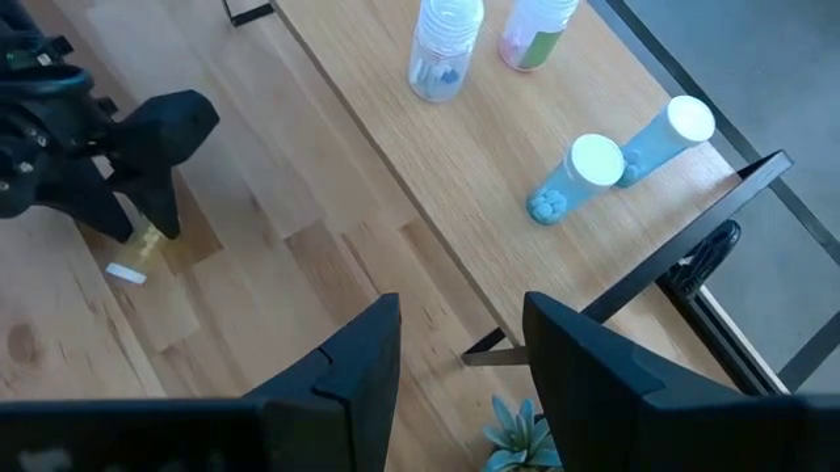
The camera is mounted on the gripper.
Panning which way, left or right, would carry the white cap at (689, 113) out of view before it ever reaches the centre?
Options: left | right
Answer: left
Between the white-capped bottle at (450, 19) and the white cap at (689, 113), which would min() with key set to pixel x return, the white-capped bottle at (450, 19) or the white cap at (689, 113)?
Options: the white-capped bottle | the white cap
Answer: the white-capped bottle
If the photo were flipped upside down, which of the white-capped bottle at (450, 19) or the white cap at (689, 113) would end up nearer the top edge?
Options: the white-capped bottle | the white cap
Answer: the white cap
